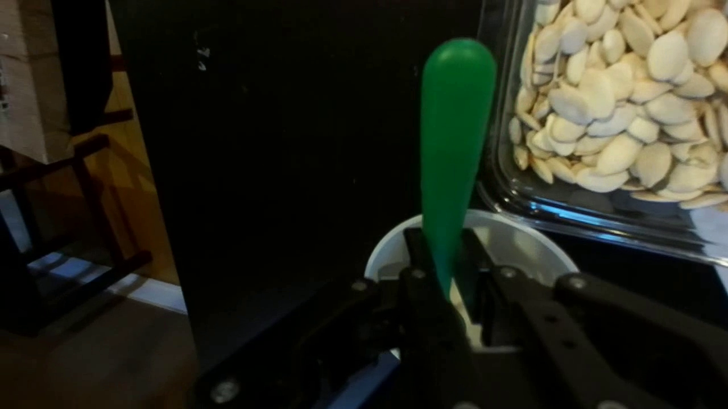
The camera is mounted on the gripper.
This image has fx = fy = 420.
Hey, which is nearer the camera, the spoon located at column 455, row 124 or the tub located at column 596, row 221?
The spoon is closest.
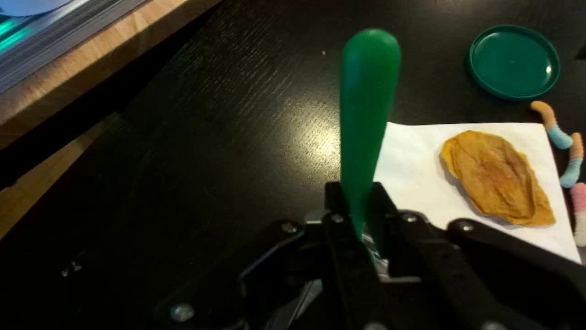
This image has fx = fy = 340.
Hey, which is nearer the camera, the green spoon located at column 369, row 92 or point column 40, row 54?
The green spoon located at column 369, row 92 is closest.
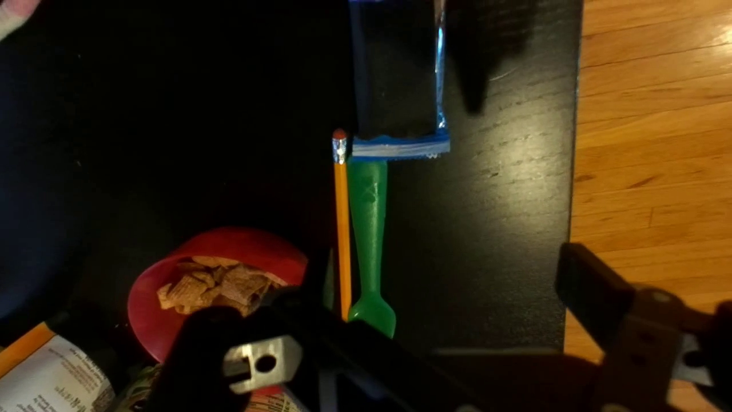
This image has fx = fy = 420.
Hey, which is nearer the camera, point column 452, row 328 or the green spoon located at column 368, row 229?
The green spoon located at column 368, row 229 is closest.
